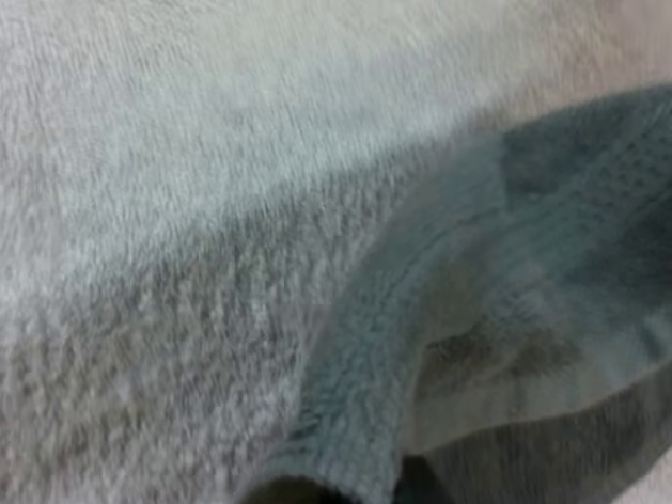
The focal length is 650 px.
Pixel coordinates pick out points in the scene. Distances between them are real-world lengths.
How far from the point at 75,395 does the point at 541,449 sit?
13.0 cm

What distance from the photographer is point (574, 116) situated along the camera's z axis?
16.4cm

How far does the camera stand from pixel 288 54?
229mm

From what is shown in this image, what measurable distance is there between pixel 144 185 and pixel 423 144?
0.10 meters

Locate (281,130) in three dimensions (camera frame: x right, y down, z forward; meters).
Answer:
(-0.019, -0.042, 0.225)

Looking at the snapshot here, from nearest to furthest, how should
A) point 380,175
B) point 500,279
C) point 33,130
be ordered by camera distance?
point 500,279, point 33,130, point 380,175

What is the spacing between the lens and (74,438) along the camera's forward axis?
18.8cm

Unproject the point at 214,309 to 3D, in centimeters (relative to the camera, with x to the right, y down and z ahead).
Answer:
(-3.9, 1.8, 20.9)

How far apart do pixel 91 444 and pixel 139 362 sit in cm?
2.6

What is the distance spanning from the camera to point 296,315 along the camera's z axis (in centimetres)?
22.0

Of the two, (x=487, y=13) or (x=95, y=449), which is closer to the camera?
(x=95, y=449)

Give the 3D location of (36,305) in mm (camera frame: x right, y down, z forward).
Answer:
(-85, 15, 188)

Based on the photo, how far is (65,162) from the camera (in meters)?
0.20

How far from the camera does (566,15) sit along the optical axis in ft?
0.94

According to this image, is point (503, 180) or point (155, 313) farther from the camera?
point (155, 313)

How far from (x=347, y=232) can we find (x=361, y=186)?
0.059 feet

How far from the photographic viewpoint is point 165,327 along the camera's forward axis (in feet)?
0.66

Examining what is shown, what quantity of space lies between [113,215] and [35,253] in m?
0.02

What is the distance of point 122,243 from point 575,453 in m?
0.14

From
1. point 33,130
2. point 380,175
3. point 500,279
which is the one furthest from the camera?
point 380,175

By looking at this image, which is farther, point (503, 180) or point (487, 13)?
point (487, 13)

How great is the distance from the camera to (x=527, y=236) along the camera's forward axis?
0.16 m

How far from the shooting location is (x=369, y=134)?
0.787ft
